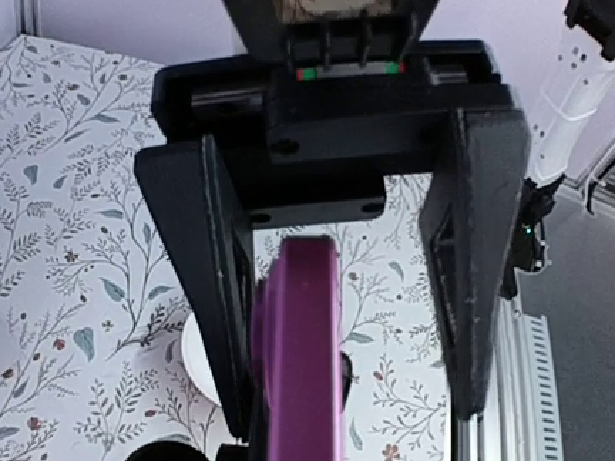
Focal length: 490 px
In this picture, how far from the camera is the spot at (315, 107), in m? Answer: 0.119 m.
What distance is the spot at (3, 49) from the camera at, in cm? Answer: It's 62.3 cm away.
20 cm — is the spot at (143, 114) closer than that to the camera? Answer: No.
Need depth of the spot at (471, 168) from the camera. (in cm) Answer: That's 11.4 cm.
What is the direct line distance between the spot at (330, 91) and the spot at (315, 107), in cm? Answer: Looks like 0.6 cm.
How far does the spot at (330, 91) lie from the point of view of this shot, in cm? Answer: That's 12.1 cm.
